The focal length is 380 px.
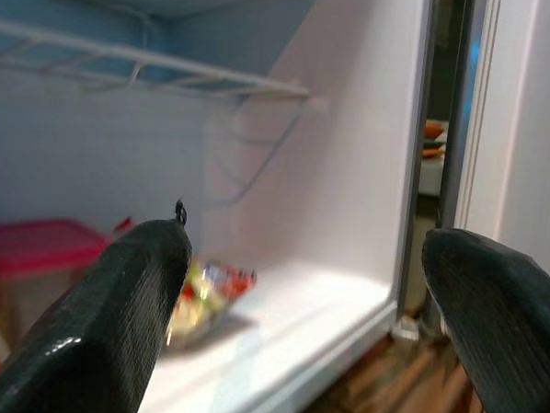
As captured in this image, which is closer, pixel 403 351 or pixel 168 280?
pixel 168 280

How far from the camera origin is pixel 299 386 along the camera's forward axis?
224mm

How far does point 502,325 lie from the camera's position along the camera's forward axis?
68 mm

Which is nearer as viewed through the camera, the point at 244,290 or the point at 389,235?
the point at 244,290

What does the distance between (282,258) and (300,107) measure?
0.162 m

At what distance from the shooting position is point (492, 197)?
11.57 inches

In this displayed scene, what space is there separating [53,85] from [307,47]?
22.8 cm

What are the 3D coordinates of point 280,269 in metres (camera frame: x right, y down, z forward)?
(0.005, 0.065, 0.377)

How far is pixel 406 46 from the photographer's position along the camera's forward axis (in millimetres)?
314

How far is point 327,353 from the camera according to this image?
0.839ft

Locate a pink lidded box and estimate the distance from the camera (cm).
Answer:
(33,257), 19.6 cm

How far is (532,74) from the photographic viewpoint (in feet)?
0.874

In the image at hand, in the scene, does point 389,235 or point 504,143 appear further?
point 389,235

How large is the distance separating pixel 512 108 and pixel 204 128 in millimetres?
273

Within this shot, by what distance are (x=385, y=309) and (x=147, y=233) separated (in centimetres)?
29.1

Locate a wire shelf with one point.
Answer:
[162,67]

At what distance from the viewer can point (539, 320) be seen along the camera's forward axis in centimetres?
6.0

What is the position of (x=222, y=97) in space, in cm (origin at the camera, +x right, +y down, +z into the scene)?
(-5.5, -11.4, 39.0)

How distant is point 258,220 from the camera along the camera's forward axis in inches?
17.03
